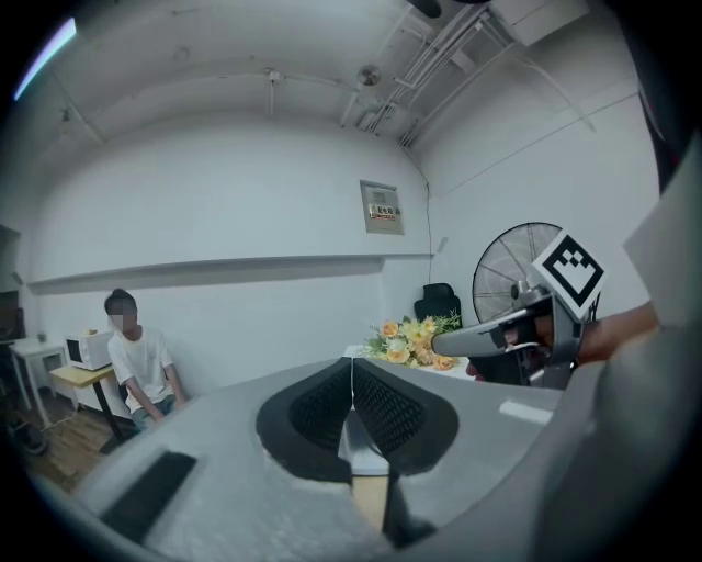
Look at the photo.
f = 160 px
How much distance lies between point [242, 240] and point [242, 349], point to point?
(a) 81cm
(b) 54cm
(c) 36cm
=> a
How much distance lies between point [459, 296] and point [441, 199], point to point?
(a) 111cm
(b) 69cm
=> a
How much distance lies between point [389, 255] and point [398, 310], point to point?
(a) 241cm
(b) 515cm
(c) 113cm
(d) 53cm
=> d
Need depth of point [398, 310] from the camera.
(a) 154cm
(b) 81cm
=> a
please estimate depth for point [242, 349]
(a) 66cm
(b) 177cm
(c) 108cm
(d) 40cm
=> c
